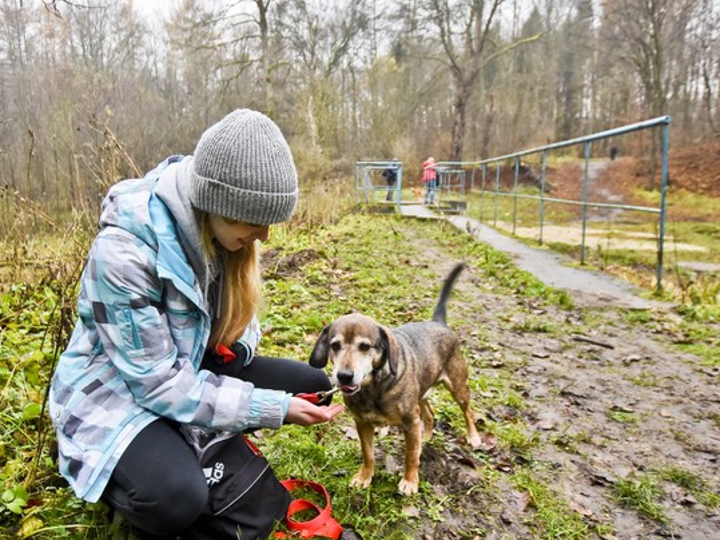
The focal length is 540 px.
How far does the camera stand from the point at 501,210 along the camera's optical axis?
56.8 feet

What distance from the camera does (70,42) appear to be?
61.2ft

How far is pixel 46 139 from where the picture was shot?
8024mm

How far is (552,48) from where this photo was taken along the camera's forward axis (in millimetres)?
35914

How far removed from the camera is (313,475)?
9.35 feet

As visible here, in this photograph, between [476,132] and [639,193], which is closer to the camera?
[639,193]

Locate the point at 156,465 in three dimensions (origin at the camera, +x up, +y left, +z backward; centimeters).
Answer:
(-71, 74, -187)

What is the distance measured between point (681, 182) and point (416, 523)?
22.9 metres

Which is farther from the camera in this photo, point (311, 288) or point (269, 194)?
point (311, 288)

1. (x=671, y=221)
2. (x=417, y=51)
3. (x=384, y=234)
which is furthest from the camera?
(x=417, y=51)

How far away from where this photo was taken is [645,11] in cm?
2351

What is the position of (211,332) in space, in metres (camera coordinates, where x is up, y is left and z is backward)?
(-0.29, 0.70, -2.47)

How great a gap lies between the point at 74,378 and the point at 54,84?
56.0ft

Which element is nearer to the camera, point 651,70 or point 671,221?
point 671,221

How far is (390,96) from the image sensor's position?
27.9m

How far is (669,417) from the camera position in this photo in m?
3.66

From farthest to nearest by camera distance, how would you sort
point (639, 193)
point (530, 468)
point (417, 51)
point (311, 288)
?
point (417, 51) > point (639, 193) > point (311, 288) > point (530, 468)

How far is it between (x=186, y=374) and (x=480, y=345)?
3464 millimetres

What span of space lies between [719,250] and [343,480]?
437 inches

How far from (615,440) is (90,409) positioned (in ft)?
9.89

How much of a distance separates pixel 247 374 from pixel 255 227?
0.88 meters

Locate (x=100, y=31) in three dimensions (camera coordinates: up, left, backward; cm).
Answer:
(911, 997, -2067)

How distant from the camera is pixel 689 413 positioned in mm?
3710
